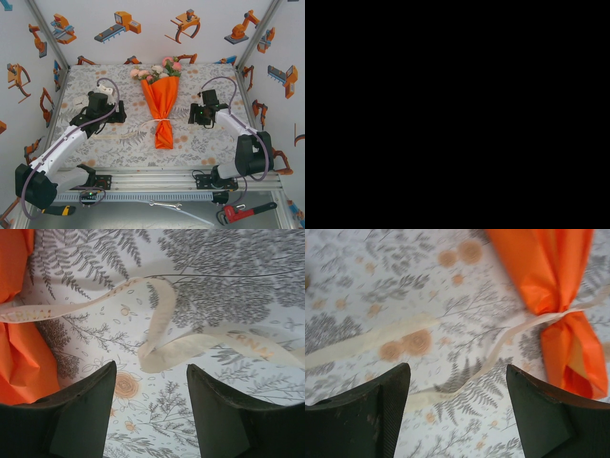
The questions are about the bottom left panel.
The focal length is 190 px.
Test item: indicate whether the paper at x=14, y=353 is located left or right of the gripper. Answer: left
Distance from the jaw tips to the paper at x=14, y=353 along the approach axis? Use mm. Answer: 27 millimetres
